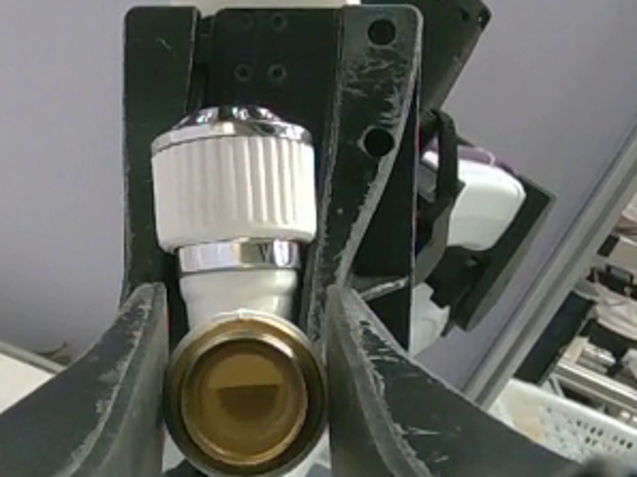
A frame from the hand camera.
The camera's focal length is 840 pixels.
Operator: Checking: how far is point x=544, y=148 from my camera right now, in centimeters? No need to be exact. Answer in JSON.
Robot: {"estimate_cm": 79}
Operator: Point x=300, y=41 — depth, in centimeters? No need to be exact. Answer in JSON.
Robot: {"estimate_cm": 24}
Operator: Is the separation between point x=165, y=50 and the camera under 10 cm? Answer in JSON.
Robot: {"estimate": false}
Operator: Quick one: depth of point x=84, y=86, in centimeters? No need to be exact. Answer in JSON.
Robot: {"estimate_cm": 75}
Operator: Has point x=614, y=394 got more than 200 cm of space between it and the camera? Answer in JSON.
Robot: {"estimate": false}
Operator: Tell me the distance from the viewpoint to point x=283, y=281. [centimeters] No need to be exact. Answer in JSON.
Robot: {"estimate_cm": 17}
